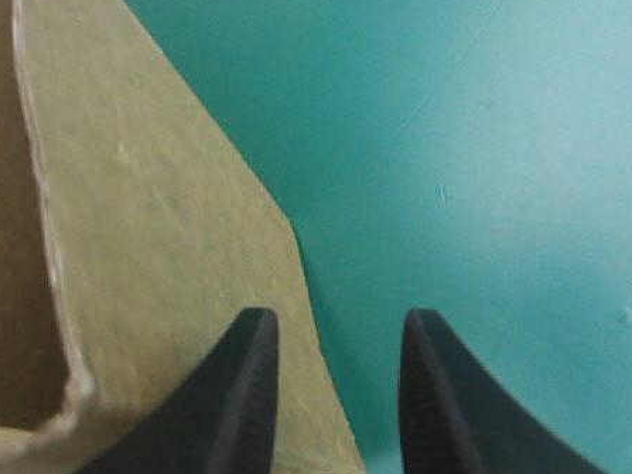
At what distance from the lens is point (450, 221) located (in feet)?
0.85

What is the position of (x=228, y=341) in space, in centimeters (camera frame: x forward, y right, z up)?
(10.5, -1.3, -1.5)

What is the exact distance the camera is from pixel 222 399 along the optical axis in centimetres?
9.0

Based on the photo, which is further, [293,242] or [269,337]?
[293,242]

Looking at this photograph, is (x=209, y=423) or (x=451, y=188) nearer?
(x=209, y=423)

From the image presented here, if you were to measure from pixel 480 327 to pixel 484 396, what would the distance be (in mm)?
169

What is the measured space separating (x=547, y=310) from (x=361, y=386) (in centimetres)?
7.4

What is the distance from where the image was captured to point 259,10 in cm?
29.1

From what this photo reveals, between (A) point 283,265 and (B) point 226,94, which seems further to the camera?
(B) point 226,94

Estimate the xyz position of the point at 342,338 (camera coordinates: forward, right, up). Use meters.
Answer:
(0.272, 0.010, -0.039)

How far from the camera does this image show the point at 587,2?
24.7 cm

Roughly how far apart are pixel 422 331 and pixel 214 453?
0.04m

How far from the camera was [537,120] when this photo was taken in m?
0.25

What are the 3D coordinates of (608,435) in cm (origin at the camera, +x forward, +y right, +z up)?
(24.1, 9.8, -6.6)

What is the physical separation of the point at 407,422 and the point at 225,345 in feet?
0.11

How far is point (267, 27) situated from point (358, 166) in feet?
0.24

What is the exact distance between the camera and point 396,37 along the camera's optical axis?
0.27 meters

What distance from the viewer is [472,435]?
0.08 meters

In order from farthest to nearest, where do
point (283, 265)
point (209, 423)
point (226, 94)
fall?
point (226, 94), point (283, 265), point (209, 423)

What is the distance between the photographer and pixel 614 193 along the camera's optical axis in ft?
0.80

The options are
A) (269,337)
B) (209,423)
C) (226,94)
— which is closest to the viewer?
(209,423)

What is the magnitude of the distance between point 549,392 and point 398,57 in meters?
0.14

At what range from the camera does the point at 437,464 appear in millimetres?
92
